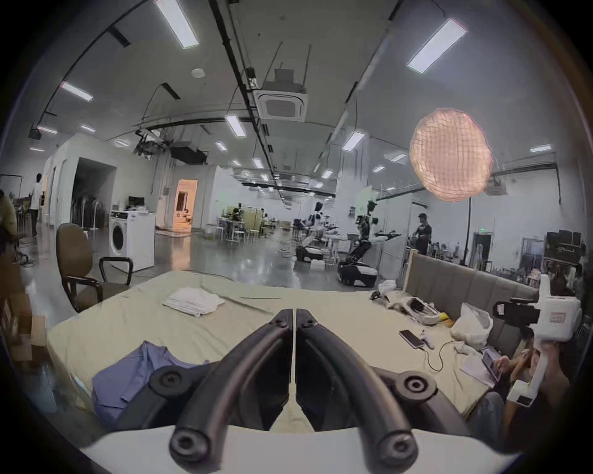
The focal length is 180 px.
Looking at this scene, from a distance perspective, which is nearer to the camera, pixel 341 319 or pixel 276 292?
pixel 341 319

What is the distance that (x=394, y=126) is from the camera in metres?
4.878

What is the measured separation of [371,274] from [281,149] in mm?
7378

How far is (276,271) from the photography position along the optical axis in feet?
10.866

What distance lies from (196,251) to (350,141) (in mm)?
4935

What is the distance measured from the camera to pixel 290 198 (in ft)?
25.661

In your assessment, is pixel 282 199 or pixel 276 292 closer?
pixel 276 292

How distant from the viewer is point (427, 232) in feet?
12.371

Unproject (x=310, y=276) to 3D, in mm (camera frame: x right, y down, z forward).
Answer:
(258, 734, 3237)

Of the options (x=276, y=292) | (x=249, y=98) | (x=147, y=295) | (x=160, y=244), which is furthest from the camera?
(x=160, y=244)

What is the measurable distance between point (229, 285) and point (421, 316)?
1.222 metres

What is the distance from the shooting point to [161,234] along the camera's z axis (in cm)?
489.8

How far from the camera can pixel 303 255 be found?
4.325 meters

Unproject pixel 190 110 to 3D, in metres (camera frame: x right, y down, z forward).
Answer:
(-4.124, -4.933, 4.741)

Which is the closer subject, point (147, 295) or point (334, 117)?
point (147, 295)

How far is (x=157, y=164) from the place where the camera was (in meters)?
5.355

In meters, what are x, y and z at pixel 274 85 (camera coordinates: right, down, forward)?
(-0.417, -2.832, 2.431)

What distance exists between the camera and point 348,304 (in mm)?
1038

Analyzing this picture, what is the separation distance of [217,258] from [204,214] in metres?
3.911

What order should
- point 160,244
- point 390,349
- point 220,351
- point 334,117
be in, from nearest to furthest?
point 220,351 → point 390,349 → point 160,244 → point 334,117

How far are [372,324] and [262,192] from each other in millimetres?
7401

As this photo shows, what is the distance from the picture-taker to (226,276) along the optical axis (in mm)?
2607

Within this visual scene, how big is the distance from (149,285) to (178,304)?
35.1 cm
